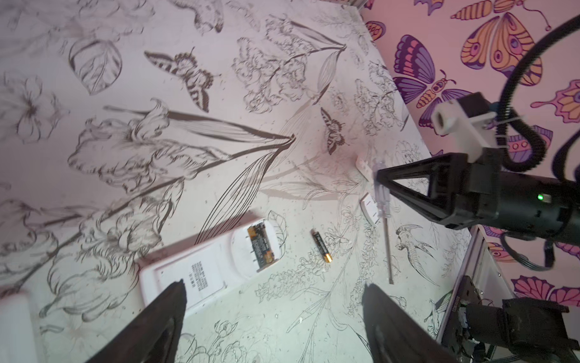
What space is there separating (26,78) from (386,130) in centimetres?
60.5

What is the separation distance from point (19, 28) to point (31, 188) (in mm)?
152

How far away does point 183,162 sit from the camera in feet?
0.80

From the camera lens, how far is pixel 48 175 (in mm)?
172

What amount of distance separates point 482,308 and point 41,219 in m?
0.69

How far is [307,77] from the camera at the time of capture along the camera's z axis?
0.42 m

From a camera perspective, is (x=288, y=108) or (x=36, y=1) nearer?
(x=36, y=1)

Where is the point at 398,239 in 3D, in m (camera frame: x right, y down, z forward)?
(0.212, 0.106, 0.451)

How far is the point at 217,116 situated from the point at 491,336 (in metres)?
0.61

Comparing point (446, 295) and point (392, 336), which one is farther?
point (446, 295)

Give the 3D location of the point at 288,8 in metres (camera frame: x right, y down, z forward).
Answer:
(-0.005, -0.343, 0.445)

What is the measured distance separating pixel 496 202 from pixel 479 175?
0.085ft

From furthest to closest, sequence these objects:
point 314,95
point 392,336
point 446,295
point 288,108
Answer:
1. point 446,295
2. point 314,95
3. point 288,108
4. point 392,336

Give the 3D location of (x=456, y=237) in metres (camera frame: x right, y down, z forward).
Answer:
(0.429, 0.135, 0.602)

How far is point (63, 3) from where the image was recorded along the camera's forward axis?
20.8 cm

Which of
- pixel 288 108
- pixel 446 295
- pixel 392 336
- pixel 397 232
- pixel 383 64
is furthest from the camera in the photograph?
pixel 383 64

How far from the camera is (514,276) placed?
0.69 meters

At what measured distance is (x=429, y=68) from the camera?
63.2 cm

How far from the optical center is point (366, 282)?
0.37 metres

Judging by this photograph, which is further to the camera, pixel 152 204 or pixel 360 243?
pixel 360 243

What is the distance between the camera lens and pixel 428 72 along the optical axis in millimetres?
637

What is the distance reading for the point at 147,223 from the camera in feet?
0.69

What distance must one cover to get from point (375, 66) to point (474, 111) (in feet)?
1.35
